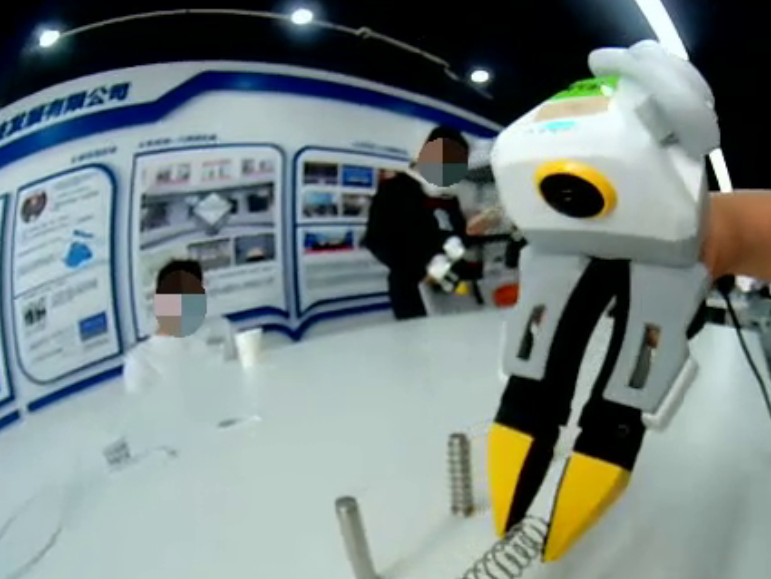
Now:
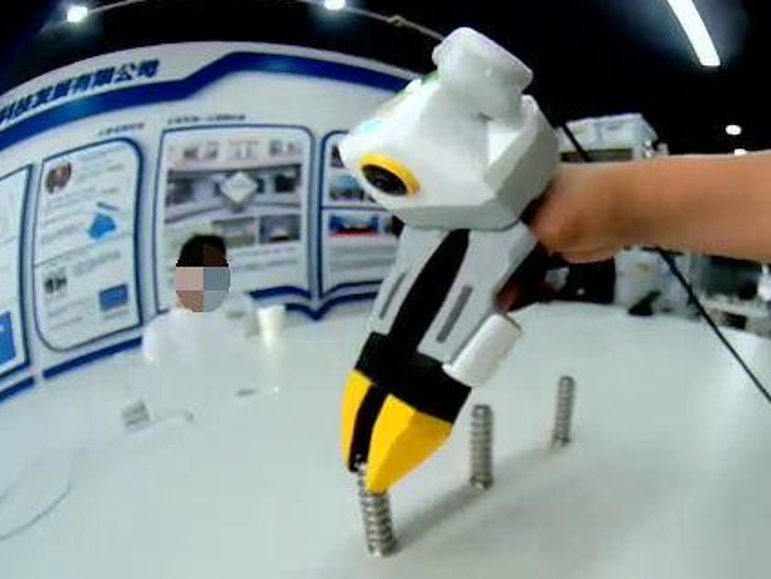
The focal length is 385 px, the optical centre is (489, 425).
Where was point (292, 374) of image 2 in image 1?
[273, 401]
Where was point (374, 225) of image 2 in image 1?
[349, 241]
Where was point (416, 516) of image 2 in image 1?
[400, 552]
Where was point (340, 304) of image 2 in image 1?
[317, 321]
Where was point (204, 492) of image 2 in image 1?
[192, 530]
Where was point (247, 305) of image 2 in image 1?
[225, 329]
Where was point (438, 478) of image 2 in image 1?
[421, 504]
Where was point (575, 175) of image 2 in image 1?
moved
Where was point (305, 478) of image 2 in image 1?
[290, 511]
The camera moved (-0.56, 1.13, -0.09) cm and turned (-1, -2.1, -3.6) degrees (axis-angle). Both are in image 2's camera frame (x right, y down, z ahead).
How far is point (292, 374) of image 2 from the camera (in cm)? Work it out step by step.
Same point in image 1: (273, 401)
Lens distortion: too large to triangulate
Depth ≈ 53.0 cm
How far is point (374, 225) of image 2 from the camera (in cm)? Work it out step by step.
Same point in image 1: (349, 241)
Lens distortion: too large to triangulate
Depth ≈ 223.9 cm
